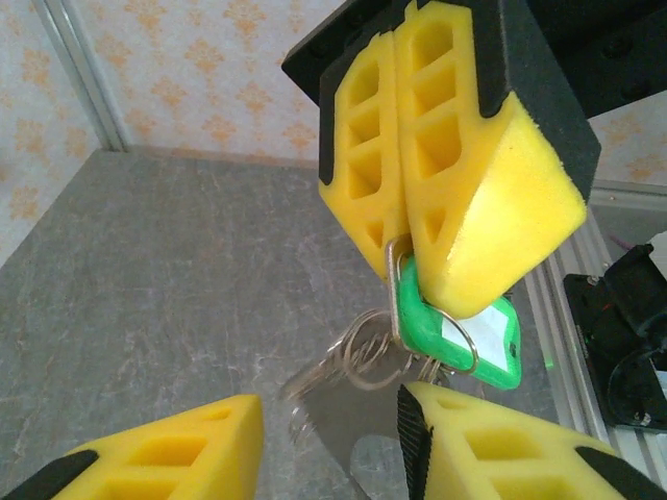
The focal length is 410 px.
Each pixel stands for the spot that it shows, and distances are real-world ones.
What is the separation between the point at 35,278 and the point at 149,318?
0.575ft

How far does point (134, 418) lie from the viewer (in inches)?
16.67

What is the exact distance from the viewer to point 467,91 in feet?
0.250

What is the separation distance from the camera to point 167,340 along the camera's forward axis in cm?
48.2

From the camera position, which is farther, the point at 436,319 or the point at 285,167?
the point at 285,167

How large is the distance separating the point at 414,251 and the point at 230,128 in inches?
27.08

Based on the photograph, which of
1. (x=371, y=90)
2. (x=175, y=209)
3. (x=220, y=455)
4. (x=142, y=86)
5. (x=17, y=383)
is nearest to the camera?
(x=220, y=455)

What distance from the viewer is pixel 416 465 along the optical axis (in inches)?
3.24

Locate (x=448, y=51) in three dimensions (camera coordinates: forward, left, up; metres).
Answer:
(0.082, -0.024, 0.040)

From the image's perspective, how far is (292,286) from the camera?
53.6cm

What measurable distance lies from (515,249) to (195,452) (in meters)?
0.069

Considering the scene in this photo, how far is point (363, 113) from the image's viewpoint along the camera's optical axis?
0.318 feet

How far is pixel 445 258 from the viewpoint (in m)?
0.073

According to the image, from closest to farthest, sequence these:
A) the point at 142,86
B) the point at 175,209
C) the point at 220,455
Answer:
the point at 220,455, the point at 175,209, the point at 142,86

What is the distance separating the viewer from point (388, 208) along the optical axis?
0.279 feet

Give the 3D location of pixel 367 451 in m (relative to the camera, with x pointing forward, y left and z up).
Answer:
(0.408, -0.039, -0.201)

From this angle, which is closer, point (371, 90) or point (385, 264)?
point (385, 264)

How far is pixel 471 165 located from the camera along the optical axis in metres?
0.073

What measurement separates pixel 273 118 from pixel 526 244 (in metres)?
0.653

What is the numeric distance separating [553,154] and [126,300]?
53.8 centimetres

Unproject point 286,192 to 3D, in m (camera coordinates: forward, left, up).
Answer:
(0.654, 0.067, 0.094)

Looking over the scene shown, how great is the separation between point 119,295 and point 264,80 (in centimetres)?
37.8

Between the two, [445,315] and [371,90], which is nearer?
[445,315]
